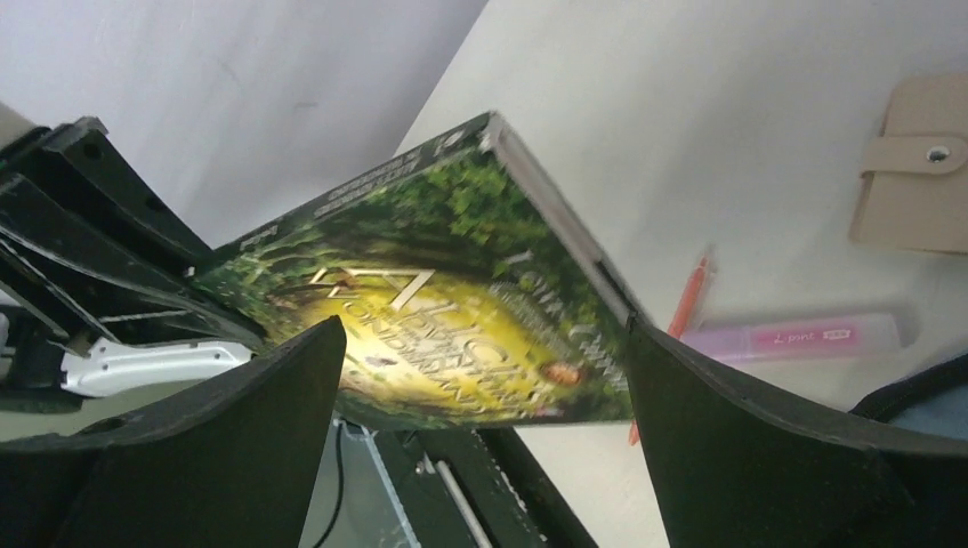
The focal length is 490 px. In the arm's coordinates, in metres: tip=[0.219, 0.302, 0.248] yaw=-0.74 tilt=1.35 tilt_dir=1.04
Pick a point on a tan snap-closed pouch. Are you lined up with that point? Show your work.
Tan snap-closed pouch: pixel (914, 171)
Going straight down, the gripper lands at: (574, 355)
Error right in the picture ≈ 0.117 m
Error up in the picture ≈ 0.114 m
Picture right, in the arm's axes = (cos(yaw), sin(yaw)) = (cos(-0.74), sin(-0.74)) = (0.738, -0.674)
Picture up, in the arm's axes = (-sin(yaw), cos(yaw)) = (0.674, 0.738)
Move = error right × picture right + error up × picture up = 0.117 × (0.738, -0.674) + 0.114 × (0.674, 0.738) = (0.163, 0.005) m
Target = tip + move = (0.219, 0.302) + (0.163, 0.005) = (0.382, 0.307) m
Length of the move = √(0.163² + 0.005²) = 0.163 m
Lined up (within 0.02 m)? 0.163 ≥ 0.02, so no
